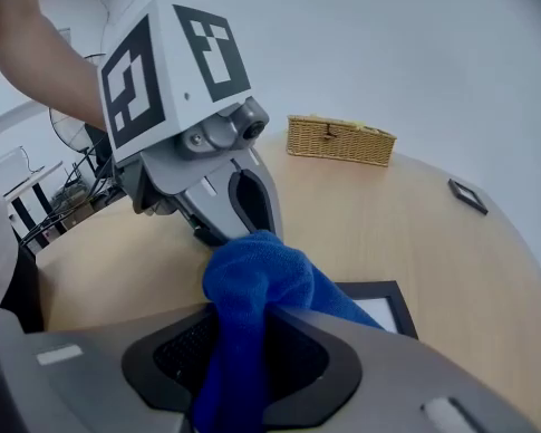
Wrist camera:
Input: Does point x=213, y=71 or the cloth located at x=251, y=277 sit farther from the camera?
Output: the cloth located at x=251, y=277
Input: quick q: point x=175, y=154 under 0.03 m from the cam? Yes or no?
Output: no
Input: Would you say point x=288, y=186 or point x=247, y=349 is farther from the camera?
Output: point x=288, y=186
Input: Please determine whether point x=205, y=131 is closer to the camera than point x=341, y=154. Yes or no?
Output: yes
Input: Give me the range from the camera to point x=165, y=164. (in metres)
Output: 0.074 m
